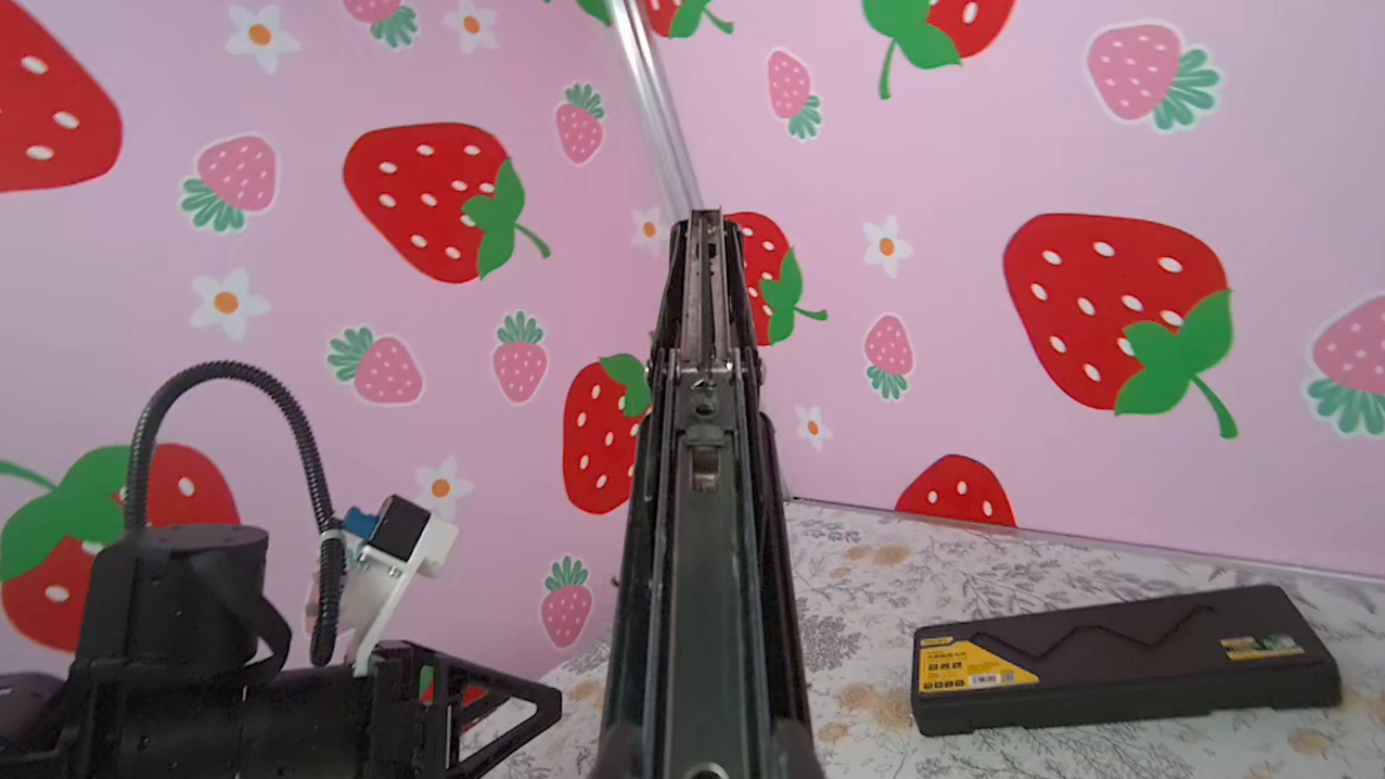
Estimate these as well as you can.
will need to grip the black case at (1167, 656), how wide is it
Report lengths in cm.
7.9 cm

distance the black case at (1167, 656) and the yellow label at (957, 665)
Report lengths in cm.
13.3 cm

Compute the depth of the yellow label at (957, 665) in camera coordinates. Report lengths in cm.
52.7 cm

What depth would a depth sensor at the camera report for the black case at (1167, 656)? Report lengths in cm.
46.8 cm

